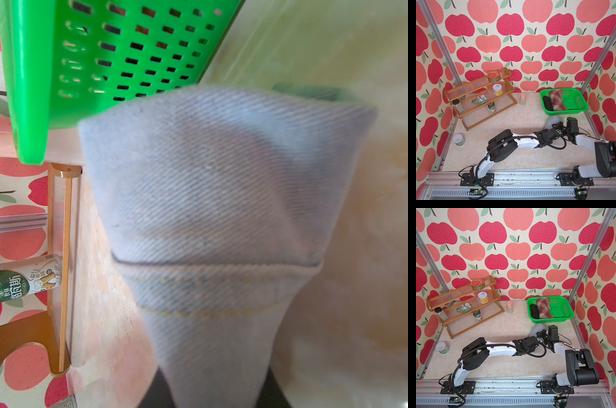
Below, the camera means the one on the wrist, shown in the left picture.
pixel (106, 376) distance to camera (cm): 35
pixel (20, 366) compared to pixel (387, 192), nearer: pixel (387, 192)
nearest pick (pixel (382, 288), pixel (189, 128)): pixel (189, 128)
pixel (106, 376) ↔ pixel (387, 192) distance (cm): 43
